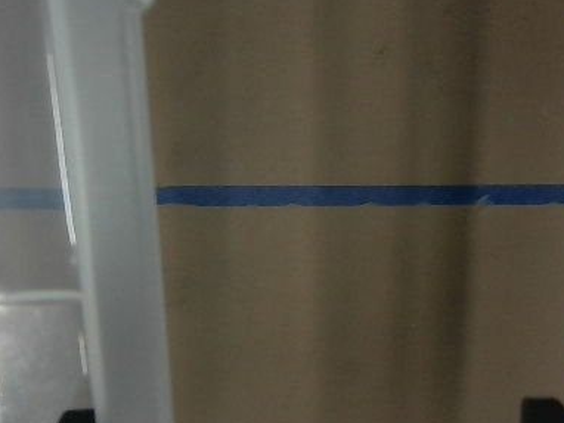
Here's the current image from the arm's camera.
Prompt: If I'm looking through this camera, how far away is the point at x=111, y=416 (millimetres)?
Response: 188

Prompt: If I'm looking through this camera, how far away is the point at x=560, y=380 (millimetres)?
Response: 359

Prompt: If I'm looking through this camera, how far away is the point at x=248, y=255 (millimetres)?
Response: 324

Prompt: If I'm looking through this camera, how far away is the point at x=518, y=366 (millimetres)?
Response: 355

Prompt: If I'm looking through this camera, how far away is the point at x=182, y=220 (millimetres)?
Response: 315

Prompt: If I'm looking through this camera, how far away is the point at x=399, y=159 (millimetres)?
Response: 313

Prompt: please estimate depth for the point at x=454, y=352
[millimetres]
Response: 349

